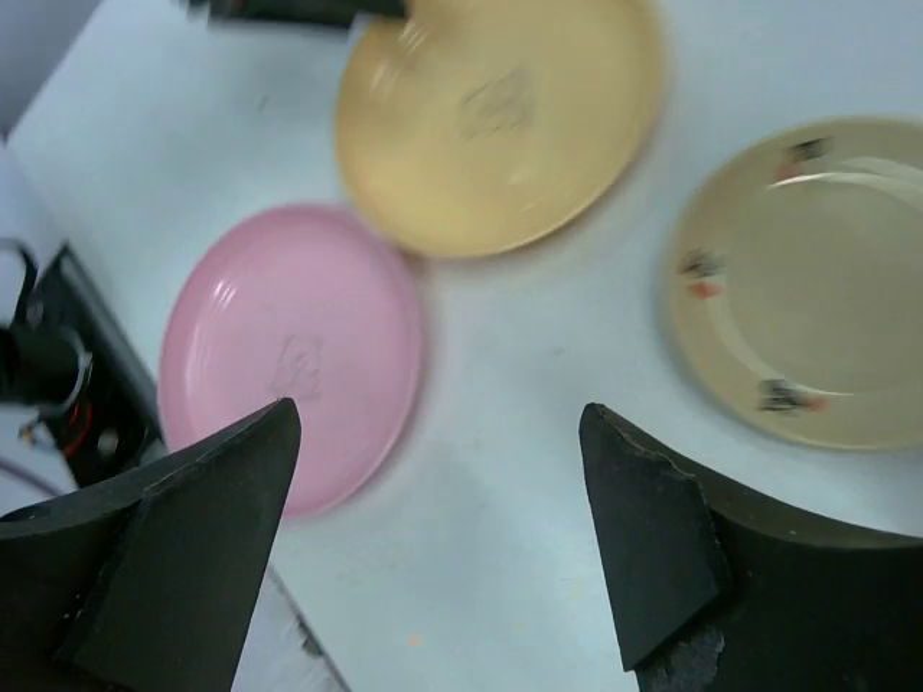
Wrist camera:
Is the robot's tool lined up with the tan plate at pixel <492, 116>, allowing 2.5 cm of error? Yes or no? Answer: no
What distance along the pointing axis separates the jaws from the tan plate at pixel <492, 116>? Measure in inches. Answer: Approx. 9.7 in.
